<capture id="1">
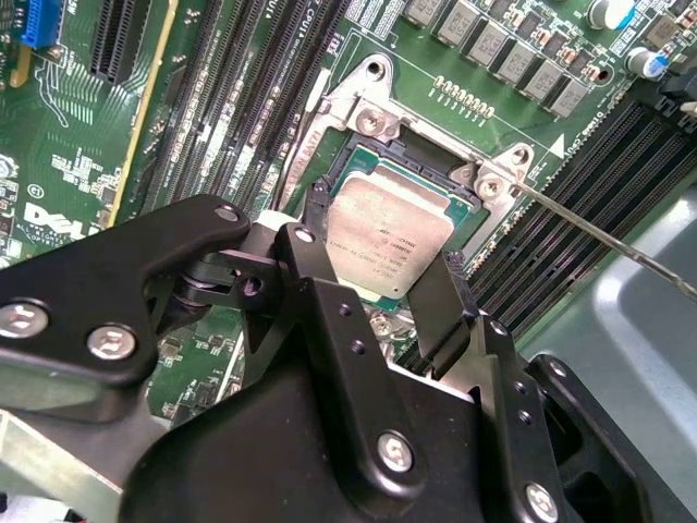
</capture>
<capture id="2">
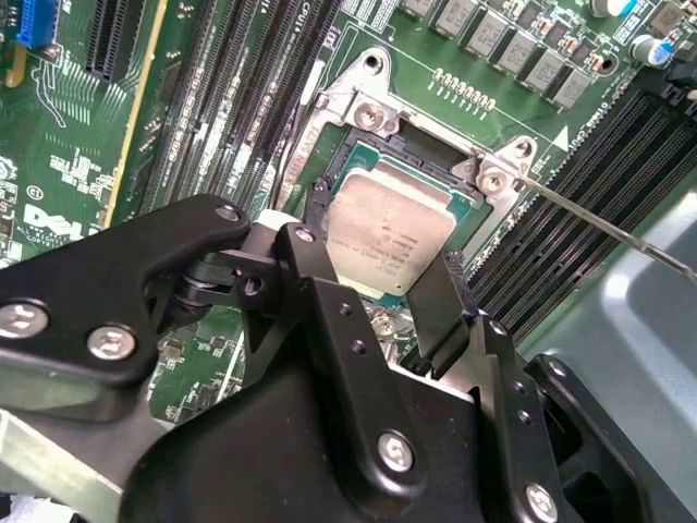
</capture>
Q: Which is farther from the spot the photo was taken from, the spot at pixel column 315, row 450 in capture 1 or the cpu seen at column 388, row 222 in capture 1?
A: cpu seen at column 388, row 222 in capture 1
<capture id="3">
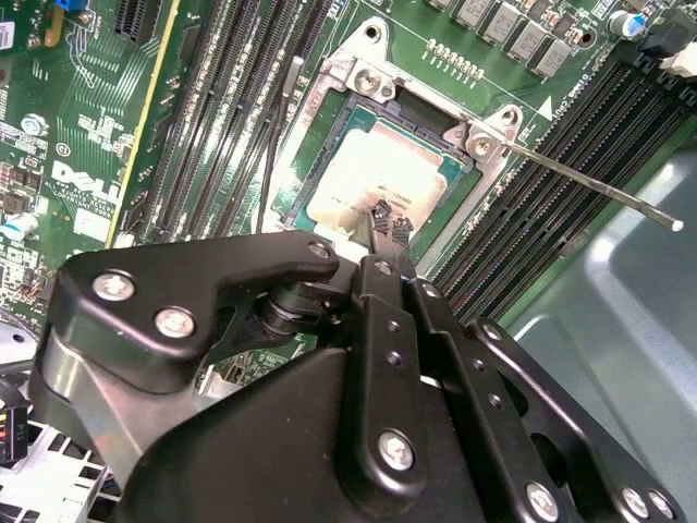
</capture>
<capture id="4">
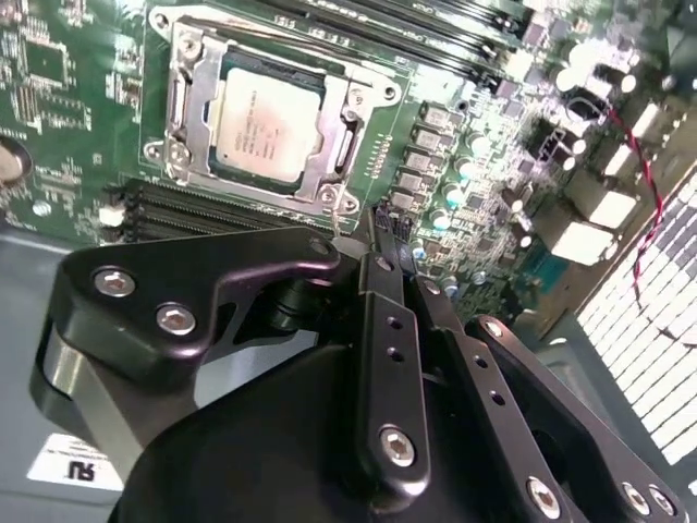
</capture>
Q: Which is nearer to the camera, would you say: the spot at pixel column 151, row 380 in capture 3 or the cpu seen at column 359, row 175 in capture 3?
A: spot at pixel column 151, row 380 in capture 3
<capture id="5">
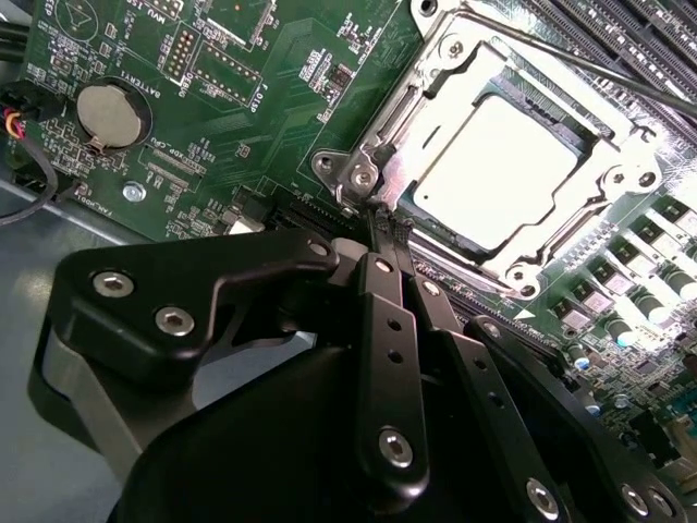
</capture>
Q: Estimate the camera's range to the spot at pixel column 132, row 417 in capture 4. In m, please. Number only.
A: 0.065
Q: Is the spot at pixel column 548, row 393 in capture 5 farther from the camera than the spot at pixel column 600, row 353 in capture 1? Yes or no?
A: No.
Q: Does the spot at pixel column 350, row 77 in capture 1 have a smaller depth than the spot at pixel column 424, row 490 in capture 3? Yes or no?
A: No.
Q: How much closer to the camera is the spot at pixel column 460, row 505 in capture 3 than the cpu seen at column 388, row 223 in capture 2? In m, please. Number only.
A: 0.076
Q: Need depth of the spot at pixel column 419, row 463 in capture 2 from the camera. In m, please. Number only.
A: 0.063
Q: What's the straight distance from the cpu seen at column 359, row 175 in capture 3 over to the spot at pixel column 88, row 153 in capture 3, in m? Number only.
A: 0.102
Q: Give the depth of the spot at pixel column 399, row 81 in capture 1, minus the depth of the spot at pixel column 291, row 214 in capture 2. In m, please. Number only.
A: -0.021
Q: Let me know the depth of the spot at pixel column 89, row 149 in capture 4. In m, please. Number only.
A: 0.196
